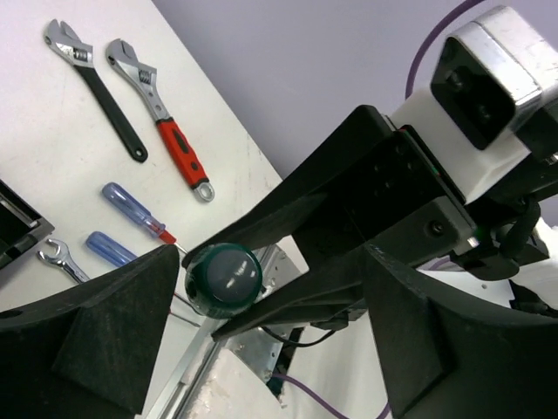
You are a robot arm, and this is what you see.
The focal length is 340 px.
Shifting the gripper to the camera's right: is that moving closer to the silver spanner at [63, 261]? no
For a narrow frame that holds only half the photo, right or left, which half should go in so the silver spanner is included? left
